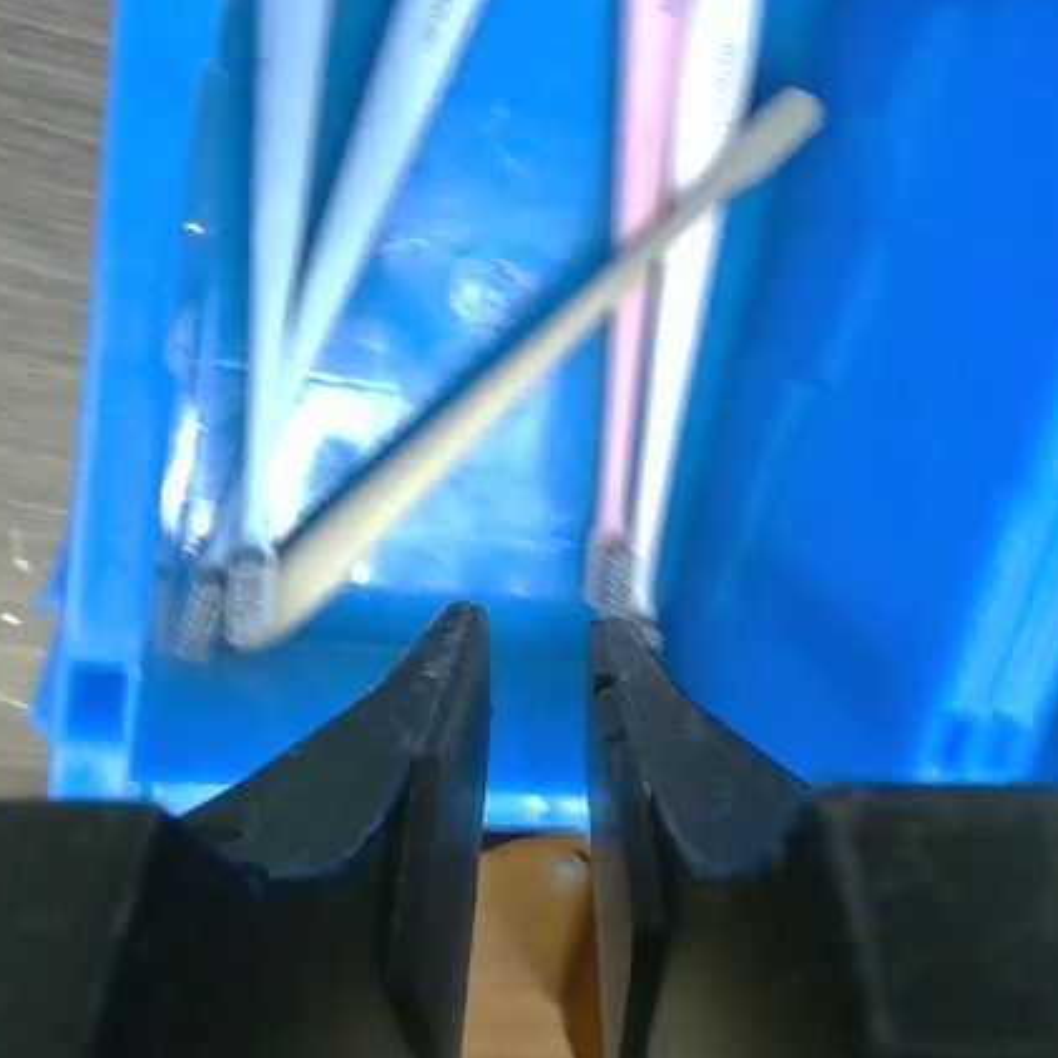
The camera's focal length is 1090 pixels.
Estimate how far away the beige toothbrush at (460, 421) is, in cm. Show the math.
Physical size ~ 18.0 cm
Edge pixels: (234, 640), (805, 91)
Apparent size = sqrt((805 - 234)**2 + (640 - 91)**2) = 792 px
Depth = focal length * physical size / apparent size = 1090 * 18.0 / 792 = 24.8 cm
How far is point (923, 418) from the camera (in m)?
0.20
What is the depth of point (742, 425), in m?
0.27
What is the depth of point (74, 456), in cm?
24.3
